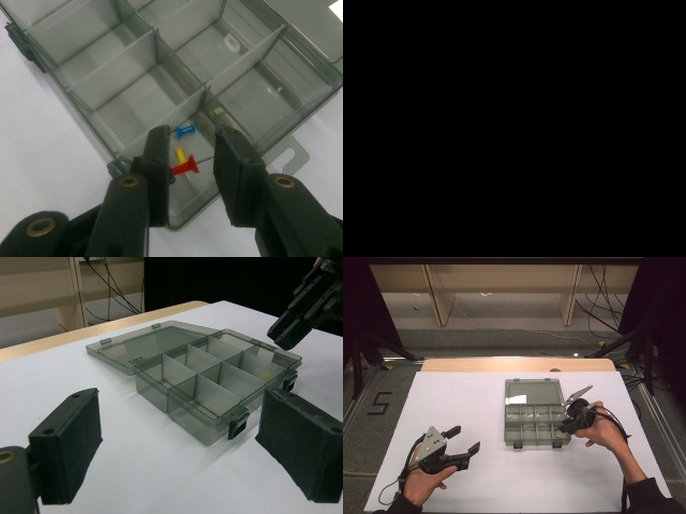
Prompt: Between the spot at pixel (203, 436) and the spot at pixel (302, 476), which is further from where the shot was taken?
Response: The spot at pixel (203, 436).

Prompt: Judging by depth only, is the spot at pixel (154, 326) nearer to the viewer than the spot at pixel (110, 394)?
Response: No.

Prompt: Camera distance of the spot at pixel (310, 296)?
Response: ~303mm.

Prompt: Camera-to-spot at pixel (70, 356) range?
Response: ~379mm.

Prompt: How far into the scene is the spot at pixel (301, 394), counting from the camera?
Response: ~332mm.

